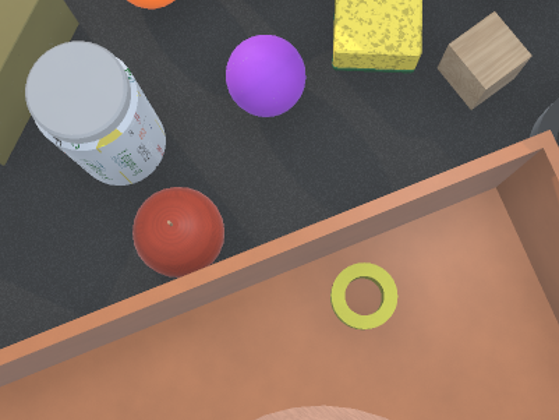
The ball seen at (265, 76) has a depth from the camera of 55 cm.
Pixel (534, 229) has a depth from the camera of 54 cm.
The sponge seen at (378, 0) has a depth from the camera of 59 cm.
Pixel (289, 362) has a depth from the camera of 57 cm.
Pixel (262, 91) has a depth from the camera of 56 cm.
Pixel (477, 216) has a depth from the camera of 59 cm.
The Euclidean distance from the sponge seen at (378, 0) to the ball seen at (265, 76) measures 12 cm.
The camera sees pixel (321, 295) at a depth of 58 cm.
